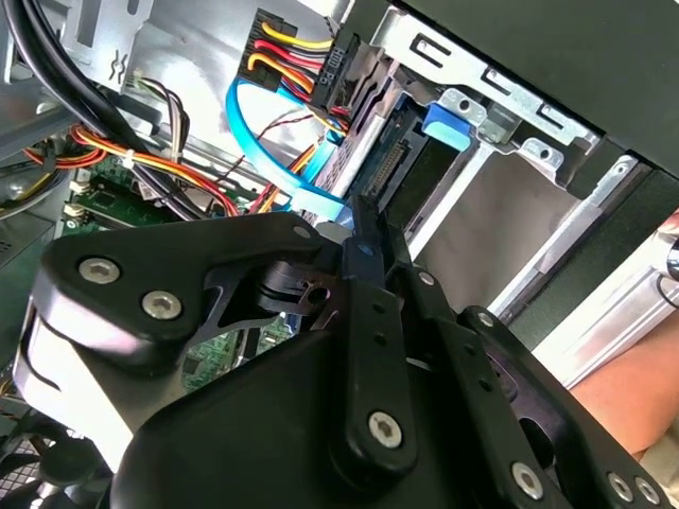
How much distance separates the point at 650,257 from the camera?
14.15 inches

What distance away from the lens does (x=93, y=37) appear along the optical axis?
21.6 centimetres

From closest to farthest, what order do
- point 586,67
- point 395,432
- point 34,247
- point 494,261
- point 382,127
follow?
1. point 395,432
2. point 586,67
3. point 382,127
4. point 494,261
5. point 34,247

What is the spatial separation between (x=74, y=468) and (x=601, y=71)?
0.396 meters

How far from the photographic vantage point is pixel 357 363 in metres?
0.075

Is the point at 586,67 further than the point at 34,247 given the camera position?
No

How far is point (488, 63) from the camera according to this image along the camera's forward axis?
4.85 inches

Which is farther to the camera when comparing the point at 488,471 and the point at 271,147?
the point at 271,147

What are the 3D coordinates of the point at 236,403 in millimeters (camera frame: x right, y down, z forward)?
(-16, 24, 66)

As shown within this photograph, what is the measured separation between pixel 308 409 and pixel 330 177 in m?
0.142

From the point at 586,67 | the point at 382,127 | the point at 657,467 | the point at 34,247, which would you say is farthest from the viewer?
the point at 657,467

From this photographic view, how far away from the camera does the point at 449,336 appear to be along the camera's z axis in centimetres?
9.6

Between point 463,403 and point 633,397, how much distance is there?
1.379 ft

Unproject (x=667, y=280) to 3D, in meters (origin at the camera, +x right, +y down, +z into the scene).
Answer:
(0.293, 0.025, 0.369)

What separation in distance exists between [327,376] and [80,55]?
234 mm

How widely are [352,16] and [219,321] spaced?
0.092 meters

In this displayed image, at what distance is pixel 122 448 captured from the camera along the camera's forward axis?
0.210ft

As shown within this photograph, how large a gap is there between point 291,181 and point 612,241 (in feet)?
0.388

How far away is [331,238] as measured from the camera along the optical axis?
0.132 metres

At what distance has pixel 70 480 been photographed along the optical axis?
0.994 feet

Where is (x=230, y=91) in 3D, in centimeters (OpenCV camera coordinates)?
(-4.0, -6.0, 15.5)

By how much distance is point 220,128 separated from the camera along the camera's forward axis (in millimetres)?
301

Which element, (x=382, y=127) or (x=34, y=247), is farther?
(x=34, y=247)
